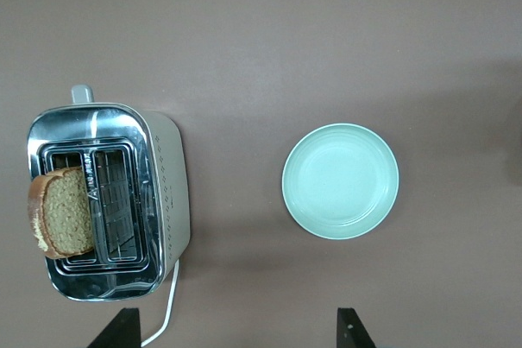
Which edge of the image, right or left, is the toaster closer to than the gripper is? Answer: left
If a conveyor moved the toaster sideways until it reached the gripper, would it carry the toaster left or right in the camera image? Answer: right
